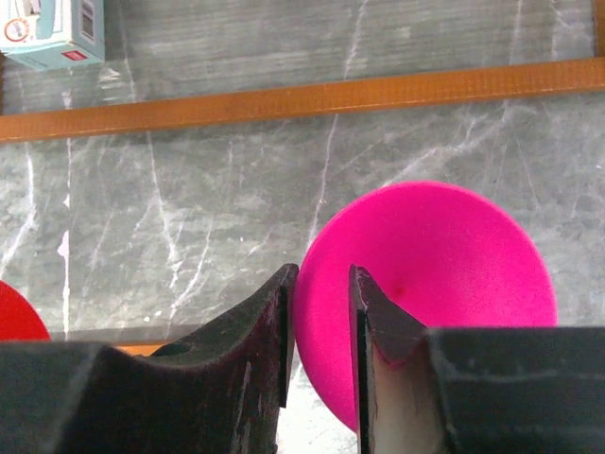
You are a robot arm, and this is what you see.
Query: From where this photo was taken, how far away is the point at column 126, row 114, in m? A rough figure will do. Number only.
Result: 0.31
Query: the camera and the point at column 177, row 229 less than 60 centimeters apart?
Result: Yes
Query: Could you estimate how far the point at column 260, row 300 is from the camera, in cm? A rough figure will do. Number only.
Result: 11
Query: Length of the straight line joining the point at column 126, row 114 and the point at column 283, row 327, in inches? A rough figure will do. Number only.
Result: 10
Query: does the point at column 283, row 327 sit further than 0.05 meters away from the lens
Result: Yes
